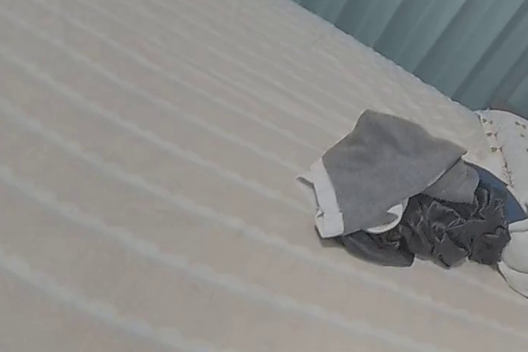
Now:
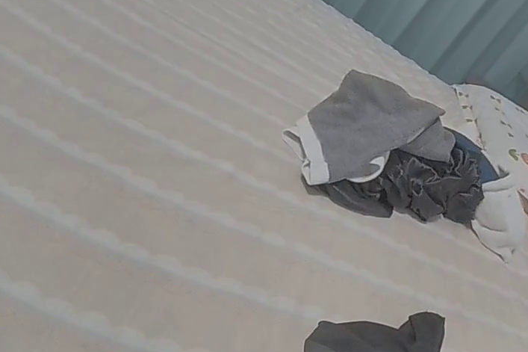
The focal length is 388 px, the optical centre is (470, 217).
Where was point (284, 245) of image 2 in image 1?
[295, 308]
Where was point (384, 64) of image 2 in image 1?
[405, 95]
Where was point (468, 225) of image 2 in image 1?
[495, 267]
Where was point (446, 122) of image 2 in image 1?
[469, 156]
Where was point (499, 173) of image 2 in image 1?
[526, 211]
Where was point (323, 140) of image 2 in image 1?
[338, 187]
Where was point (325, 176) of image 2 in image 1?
[339, 227]
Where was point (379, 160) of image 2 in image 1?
[396, 208]
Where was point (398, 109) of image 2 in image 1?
[417, 150]
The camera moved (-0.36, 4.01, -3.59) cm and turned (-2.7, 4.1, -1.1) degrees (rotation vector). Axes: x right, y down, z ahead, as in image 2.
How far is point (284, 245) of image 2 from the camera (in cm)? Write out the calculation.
Same point in image 1: (295, 308)
Lens distortion: too large to triangulate
Depth ≈ 39.2 cm
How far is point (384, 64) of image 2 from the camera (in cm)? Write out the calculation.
Same point in image 1: (405, 95)
Lens distortion: too large to triangulate
Depth ≈ 106.4 cm
